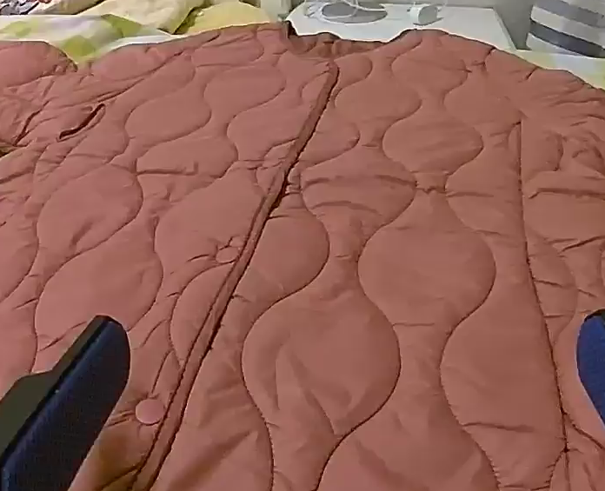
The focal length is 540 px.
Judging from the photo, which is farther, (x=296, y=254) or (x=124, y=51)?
(x=124, y=51)

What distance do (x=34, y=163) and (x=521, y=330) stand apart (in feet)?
1.25

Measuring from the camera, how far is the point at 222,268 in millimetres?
306

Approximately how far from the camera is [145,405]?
0.24 meters

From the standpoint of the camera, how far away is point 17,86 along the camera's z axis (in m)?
0.49

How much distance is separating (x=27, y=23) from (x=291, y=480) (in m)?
0.68

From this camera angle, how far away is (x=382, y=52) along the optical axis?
21.39 inches

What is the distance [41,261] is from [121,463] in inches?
6.36

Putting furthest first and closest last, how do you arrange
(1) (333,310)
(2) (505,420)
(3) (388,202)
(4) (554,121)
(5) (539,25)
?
(5) (539,25) → (4) (554,121) → (3) (388,202) → (1) (333,310) → (2) (505,420)

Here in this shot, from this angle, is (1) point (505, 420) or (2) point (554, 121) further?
(2) point (554, 121)

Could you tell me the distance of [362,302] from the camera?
282 mm

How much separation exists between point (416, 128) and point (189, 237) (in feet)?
0.68

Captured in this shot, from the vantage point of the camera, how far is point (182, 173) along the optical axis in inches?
15.27

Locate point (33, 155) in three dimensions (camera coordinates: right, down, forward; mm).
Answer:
(-228, -68, 407)

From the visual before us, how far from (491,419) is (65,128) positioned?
0.41 m

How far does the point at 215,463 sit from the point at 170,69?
0.43 m

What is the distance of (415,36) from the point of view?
567mm

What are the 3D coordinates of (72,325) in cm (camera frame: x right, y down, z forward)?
(-12.9, 4.8, 28.0)

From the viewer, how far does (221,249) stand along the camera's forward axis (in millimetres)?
319

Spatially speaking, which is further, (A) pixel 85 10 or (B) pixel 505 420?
(A) pixel 85 10

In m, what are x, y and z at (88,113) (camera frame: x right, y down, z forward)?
(-0.201, -0.116, 0.458)

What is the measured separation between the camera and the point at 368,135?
0.42m

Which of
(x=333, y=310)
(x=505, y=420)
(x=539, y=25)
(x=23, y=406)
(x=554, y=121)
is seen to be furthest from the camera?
(x=539, y=25)
